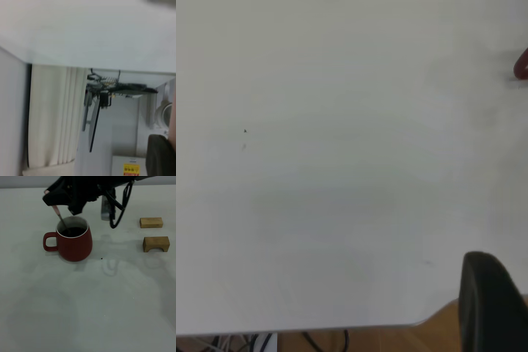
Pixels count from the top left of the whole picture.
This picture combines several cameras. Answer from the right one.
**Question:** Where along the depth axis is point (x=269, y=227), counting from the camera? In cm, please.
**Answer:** 49.1 centimetres

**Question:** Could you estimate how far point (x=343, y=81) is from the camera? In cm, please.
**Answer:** 58.2 centimetres

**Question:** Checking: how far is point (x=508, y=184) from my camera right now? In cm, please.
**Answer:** 51.5 centimetres

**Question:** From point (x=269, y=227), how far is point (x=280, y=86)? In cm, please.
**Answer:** 19.3 centimetres

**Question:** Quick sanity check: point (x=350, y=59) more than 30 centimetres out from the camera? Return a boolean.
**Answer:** true

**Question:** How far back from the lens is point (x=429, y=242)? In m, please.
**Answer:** 0.483 metres

